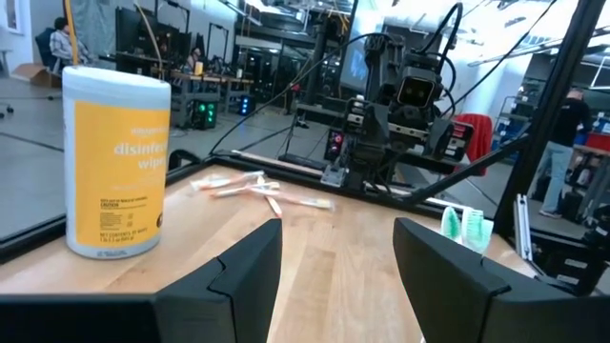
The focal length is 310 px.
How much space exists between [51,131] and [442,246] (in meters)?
4.392

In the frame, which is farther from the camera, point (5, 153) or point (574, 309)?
point (5, 153)

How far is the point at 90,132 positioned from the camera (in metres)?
0.317

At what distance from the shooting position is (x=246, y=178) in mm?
728

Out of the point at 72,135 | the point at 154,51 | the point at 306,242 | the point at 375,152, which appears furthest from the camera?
the point at 154,51

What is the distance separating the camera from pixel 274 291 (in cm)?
9.4

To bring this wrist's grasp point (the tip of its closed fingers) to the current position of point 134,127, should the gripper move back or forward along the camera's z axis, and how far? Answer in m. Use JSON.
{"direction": "forward", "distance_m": 0.222}

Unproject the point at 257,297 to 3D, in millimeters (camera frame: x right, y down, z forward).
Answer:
(-12, 30, 74)

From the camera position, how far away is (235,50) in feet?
18.228

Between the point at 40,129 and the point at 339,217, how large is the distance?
4158mm

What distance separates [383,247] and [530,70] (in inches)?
226.84

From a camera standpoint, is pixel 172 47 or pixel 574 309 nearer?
pixel 574 309

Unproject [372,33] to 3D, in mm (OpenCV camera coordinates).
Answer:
(148, -322, 703)

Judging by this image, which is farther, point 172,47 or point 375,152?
point 172,47

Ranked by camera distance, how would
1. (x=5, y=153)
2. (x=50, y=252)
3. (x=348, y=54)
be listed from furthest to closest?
(x=5, y=153), (x=348, y=54), (x=50, y=252)

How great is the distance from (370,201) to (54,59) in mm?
6002

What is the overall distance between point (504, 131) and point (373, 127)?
5.608 m

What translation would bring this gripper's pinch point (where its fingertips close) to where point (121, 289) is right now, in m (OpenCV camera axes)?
(-0.212, 0.105, 0.222)

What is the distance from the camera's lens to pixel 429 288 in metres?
0.081

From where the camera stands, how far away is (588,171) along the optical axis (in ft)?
13.082

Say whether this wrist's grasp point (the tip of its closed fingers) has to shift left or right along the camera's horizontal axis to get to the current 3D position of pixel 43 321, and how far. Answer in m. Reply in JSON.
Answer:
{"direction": "left", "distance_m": 0.041}

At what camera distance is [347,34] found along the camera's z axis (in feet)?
4.186

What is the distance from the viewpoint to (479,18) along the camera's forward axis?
4.667 m

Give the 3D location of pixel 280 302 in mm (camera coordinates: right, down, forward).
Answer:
(-32, 151, 364)

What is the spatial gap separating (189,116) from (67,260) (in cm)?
480.2

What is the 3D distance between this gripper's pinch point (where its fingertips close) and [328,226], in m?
0.485

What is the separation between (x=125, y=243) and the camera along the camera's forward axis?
1.207ft
